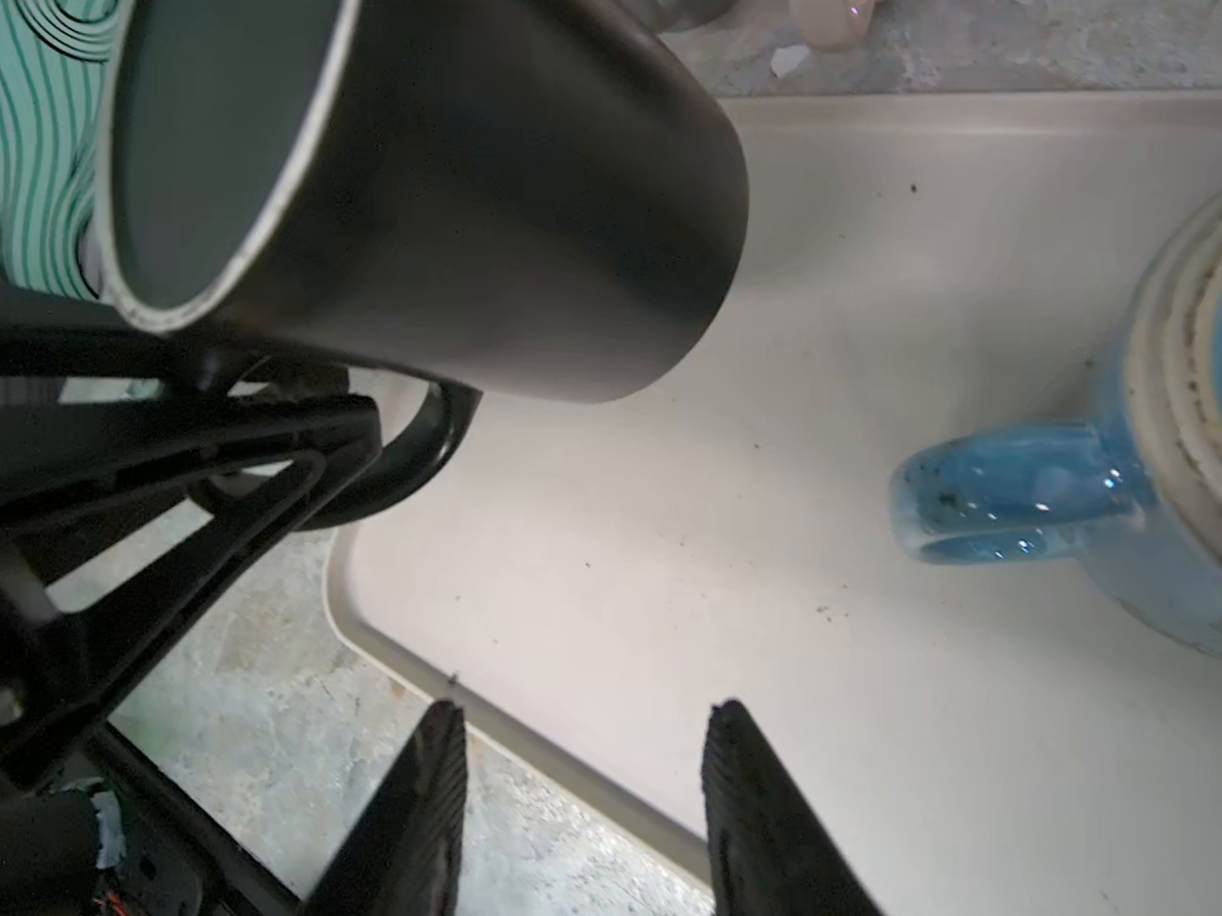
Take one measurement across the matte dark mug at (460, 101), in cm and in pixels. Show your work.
True size ≈ 12.2 cm
Edge pixels: (125, 23), (744, 167)
Size in pixels = √((744 - 125)² + (167 - 23)²) = 636 px
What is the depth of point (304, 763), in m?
0.312
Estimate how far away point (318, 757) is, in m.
0.309
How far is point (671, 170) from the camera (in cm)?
12.3
